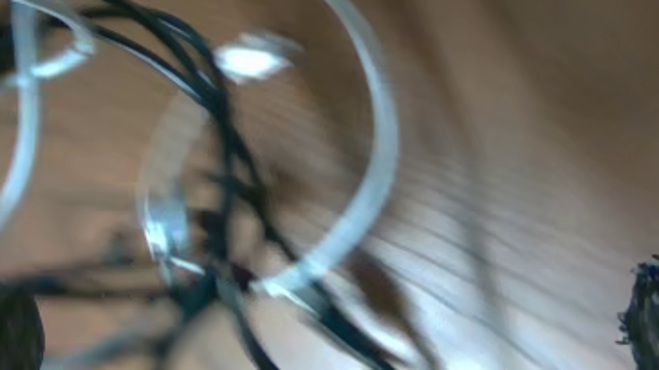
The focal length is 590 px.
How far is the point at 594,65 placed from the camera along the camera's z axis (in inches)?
7.10

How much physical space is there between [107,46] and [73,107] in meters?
0.040

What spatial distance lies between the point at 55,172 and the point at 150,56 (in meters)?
0.089

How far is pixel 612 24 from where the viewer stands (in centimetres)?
17.8

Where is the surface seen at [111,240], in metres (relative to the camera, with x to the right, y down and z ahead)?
(-0.107, 0.027, 0.288)

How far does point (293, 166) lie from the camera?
0.773 feet

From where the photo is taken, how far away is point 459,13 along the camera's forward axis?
0.662ft

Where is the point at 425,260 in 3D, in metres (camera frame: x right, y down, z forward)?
(0.033, 0.026, 0.208)

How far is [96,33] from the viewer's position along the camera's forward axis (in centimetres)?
29.6

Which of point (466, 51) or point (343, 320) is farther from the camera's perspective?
point (343, 320)

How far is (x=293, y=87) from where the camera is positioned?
236mm

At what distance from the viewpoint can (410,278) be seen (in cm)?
21.1

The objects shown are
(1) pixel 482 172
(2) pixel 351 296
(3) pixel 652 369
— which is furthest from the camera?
(2) pixel 351 296

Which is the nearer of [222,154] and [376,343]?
[376,343]

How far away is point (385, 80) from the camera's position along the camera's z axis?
215 millimetres

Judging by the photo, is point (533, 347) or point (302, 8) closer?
point (533, 347)

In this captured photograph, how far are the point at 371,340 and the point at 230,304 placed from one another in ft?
0.214

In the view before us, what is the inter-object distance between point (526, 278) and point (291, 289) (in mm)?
90

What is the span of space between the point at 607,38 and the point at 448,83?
5.2cm

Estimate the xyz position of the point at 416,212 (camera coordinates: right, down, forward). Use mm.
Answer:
(31, 9, 210)

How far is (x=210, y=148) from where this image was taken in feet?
0.844

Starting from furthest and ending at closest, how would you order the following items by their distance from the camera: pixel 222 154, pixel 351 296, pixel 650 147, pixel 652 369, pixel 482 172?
pixel 222 154, pixel 351 296, pixel 482 172, pixel 650 147, pixel 652 369

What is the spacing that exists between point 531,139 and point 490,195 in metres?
0.023
